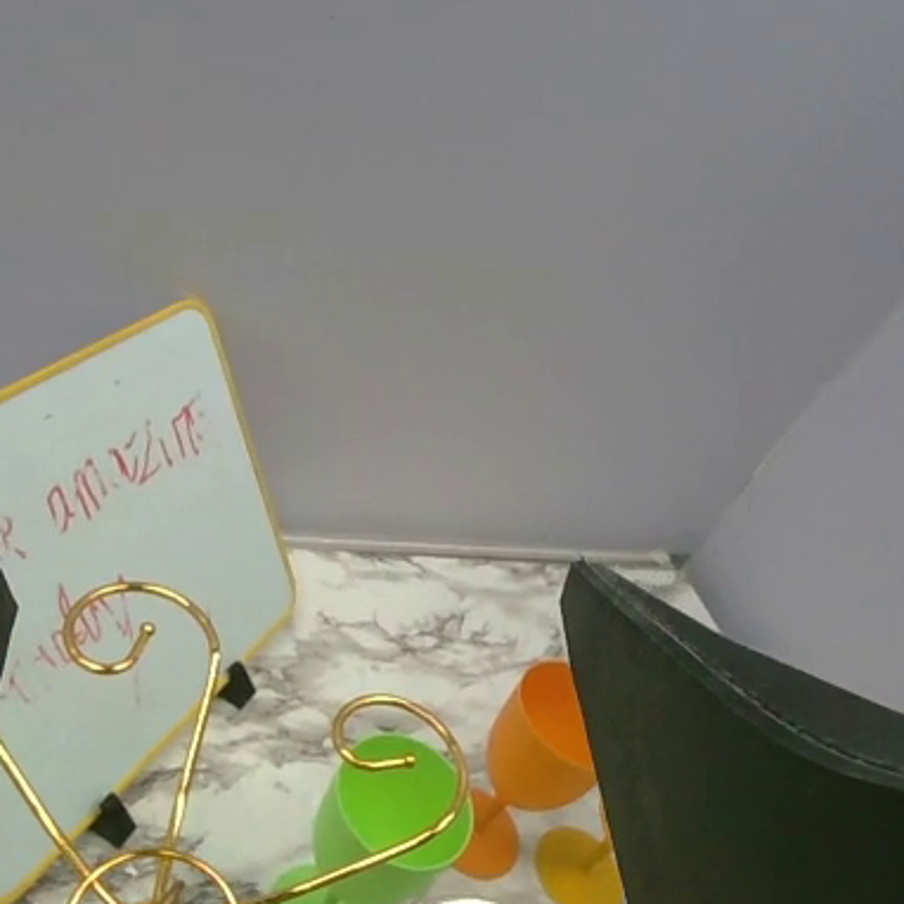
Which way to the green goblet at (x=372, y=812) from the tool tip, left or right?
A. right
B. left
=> A. right
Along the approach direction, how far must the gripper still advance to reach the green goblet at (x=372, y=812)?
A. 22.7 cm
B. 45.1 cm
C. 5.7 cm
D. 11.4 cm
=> D. 11.4 cm
